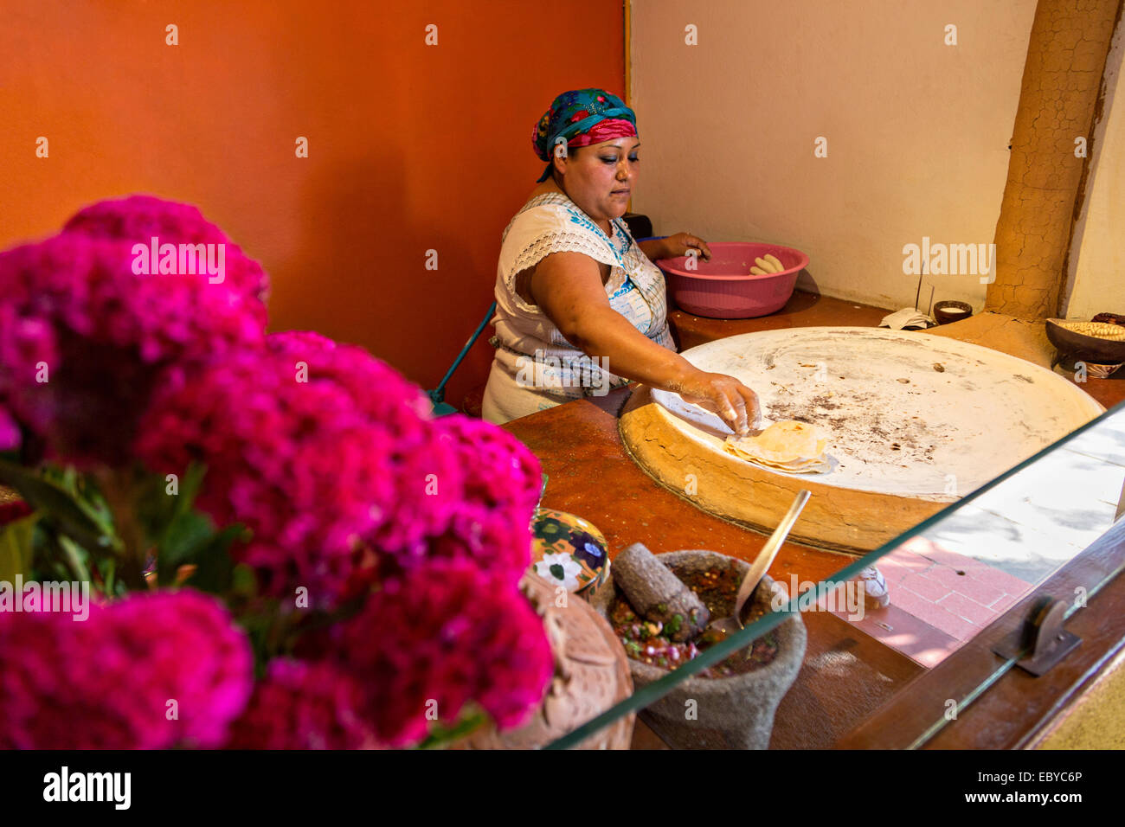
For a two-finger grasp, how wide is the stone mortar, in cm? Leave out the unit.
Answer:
18.5
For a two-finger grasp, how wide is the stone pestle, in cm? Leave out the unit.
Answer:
5.4
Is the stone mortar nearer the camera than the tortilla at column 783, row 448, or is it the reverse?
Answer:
stone mortar
